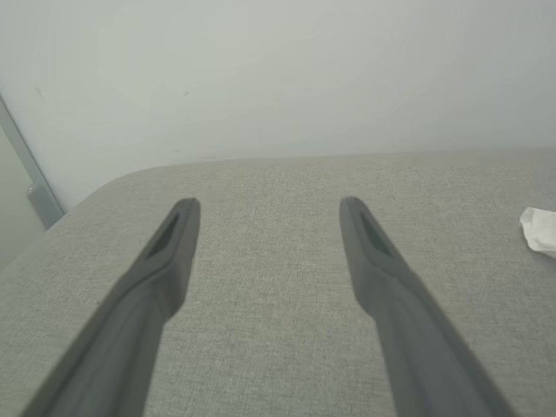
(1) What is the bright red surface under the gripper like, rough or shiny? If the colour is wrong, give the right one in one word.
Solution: Grey
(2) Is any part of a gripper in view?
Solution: Yes, two fingers are visible.
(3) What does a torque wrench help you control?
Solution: It helps you tighten a bolt or nut to a set torque.
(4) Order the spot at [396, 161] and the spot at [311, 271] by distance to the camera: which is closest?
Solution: the spot at [311, 271]
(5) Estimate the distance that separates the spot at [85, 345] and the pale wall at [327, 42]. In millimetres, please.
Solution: around 528 mm
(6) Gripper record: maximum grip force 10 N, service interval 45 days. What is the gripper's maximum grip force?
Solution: The gripper's maximum grip force is 10 N.
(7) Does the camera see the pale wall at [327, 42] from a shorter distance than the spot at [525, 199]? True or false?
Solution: false
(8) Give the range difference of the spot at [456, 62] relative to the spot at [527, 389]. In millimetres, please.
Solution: around 318 mm
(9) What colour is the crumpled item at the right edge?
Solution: It is white.
